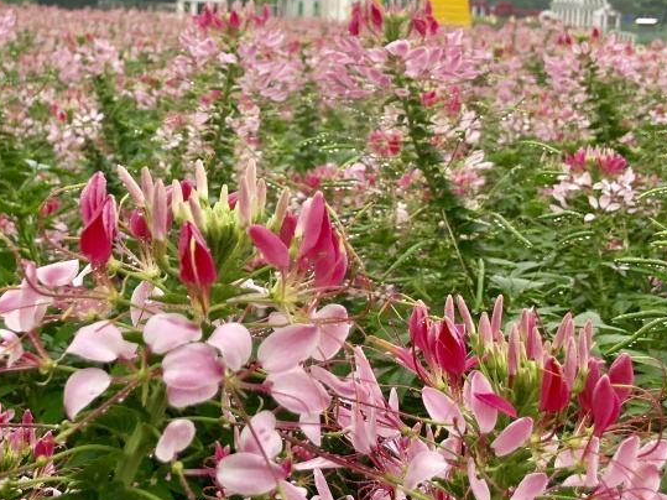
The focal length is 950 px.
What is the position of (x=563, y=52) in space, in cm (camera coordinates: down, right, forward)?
(-112, 128, 546)

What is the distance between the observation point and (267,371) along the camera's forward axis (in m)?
0.89

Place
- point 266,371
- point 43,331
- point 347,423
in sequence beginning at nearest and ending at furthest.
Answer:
point 266,371
point 347,423
point 43,331

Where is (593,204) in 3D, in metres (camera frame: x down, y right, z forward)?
(-0.16, 0.84, 3.24)

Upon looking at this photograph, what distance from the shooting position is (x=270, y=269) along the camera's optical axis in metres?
1.06

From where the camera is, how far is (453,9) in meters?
20.7

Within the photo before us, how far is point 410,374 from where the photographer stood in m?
2.08

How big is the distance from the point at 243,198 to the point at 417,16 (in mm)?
1866

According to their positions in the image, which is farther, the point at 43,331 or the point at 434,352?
the point at 43,331

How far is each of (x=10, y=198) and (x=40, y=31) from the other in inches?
386

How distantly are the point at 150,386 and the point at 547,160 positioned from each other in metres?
3.96

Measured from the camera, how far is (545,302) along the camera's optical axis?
110 inches

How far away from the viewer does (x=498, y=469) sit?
3.28 feet

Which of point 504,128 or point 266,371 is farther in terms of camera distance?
point 504,128

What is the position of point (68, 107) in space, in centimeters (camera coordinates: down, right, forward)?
(-70, -131, 453)

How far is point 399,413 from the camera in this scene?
108 cm

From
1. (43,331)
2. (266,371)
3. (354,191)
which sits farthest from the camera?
(354,191)

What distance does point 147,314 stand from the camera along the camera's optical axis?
938mm

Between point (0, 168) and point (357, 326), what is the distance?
280 centimetres

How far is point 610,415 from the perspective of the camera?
1006 mm

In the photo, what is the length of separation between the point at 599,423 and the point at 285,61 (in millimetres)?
2933

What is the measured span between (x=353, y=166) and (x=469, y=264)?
0.60m

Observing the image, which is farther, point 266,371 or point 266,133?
point 266,133
